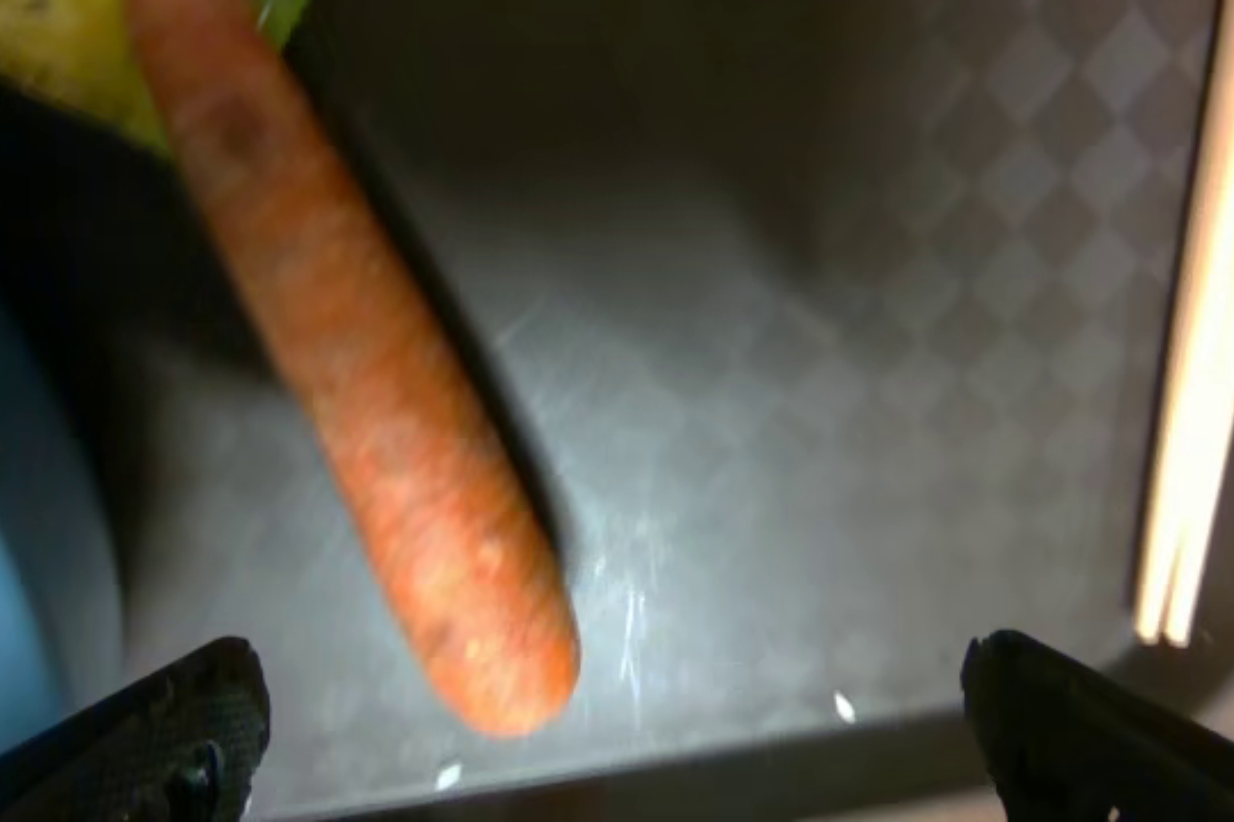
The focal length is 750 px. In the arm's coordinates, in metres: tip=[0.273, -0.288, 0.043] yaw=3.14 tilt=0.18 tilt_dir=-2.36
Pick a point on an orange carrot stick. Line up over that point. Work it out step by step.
Orange carrot stick: pixel (465, 569)
Going straight down, the gripper lands at: (572, 502)
Gap right in the picture ≈ -0.019 m
Gap up in the picture ≈ 0.002 m
Picture right, in the arm's axes = (cos(yaw), sin(yaw)) = (cos(3.14), sin(3.14)) = (-1.000, 0.002)
Picture up, in the arm's axes = (-sin(yaw), cos(yaw)) = (-0.002, -1.000)
Move = gap right · picture right + gap up · picture up = -0.019 · (-1.000, 0.002) + 0.002 · (-0.002, -1.000) = (0.019, -0.002) m
Goal = tip + move = (0.273, -0.288) + (0.019, -0.002) = (0.292, -0.290) m
Distance to move = √(0.019² + (-0.002)²) = 0.019 m
Lined up already (within 0.02 m)? 0.019 < 0.02, so yes
